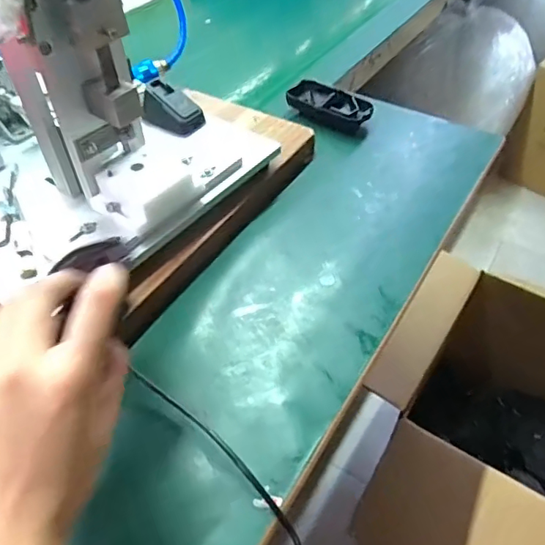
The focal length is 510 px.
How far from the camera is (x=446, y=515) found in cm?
69.5

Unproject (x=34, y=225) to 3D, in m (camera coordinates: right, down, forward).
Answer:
(-0.214, -0.042, 0.460)

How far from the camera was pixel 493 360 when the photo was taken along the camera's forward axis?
984 mm

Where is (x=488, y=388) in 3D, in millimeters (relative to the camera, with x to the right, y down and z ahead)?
(422, 226, 994)

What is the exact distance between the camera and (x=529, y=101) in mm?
1555

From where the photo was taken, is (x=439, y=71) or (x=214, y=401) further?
(x=439, y=71)

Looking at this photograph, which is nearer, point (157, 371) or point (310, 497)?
point (157, 371)

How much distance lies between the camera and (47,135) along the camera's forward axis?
17.34 inches

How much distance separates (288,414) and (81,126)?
0.936 feet

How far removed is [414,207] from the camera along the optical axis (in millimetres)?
541

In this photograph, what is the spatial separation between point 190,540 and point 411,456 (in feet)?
1.58

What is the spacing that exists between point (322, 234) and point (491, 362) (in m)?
0.63

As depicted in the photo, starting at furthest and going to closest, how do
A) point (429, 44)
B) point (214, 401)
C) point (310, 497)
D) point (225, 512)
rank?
point (429, 44) → point (310, 497) → point (214, 401) → point (225, 512)

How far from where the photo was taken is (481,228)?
162.8 centimetres

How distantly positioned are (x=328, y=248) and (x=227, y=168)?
0.418ft

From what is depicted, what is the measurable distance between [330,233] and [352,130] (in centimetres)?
18.3

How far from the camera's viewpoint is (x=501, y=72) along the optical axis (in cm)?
134.8

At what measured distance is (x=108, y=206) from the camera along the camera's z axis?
440 mm

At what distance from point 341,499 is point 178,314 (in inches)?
30.95

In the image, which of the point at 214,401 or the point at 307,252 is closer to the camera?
the point at 214,401

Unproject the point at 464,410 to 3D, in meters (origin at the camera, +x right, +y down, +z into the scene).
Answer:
(0.378, 0.273, 1.008)

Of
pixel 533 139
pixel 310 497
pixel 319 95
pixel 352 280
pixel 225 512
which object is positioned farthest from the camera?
pixel 533 139

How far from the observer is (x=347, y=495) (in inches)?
42.27
